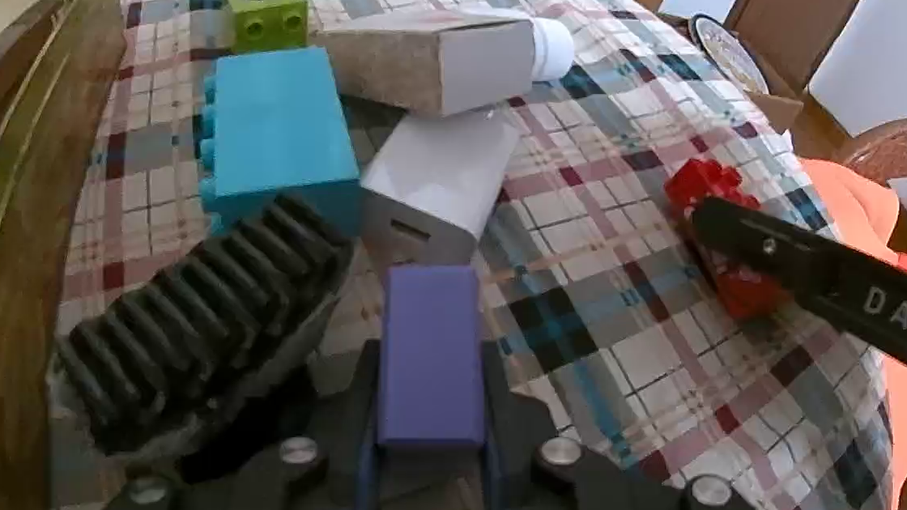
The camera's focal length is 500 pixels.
The true width of the smooth purple block is 2 cm.
Between the blue brick at (275, 130) and the smooth purple block, the one that comes first in depth is the smooth purple block.
